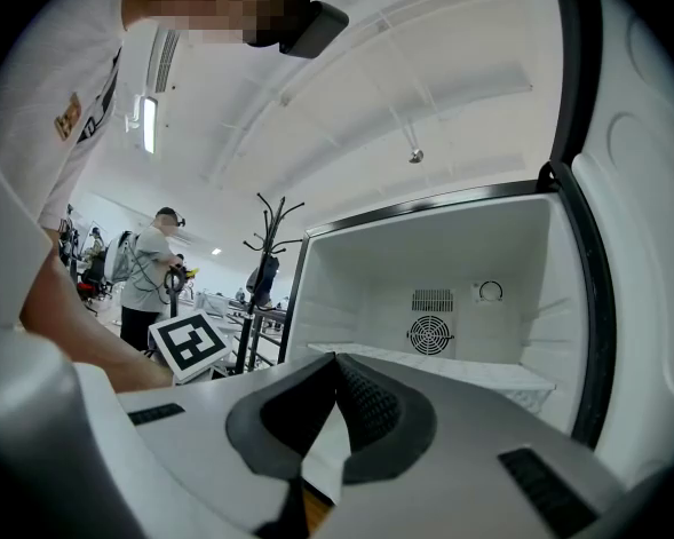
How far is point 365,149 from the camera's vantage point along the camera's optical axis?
2645 millimetres

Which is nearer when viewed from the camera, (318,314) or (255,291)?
(318,314)

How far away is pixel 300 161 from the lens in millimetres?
3025

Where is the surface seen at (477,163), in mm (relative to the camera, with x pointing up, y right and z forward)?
(1868, 2501, 2276)

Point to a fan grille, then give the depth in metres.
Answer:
[430, 335], 0.340 metres

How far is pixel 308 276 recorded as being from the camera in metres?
0.342

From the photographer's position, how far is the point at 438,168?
2.651 metres

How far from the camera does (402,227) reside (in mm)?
254

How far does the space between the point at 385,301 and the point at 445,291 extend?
15.0 cm

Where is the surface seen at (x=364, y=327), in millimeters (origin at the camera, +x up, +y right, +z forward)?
(-157, 74, 451)

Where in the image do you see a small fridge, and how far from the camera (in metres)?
(425,283), 0.380 metres

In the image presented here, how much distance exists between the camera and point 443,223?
0.222 meters

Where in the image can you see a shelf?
(459, 372)

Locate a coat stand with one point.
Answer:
[267, 243]

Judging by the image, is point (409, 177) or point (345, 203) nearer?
point (409, 177)

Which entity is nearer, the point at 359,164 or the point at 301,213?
the point at 359,164

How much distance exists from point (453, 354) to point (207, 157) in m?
4.580

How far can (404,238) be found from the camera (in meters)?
0.276

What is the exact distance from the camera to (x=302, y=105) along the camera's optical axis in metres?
2.035

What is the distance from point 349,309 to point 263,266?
869 millimetres

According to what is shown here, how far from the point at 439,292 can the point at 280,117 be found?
3.331m
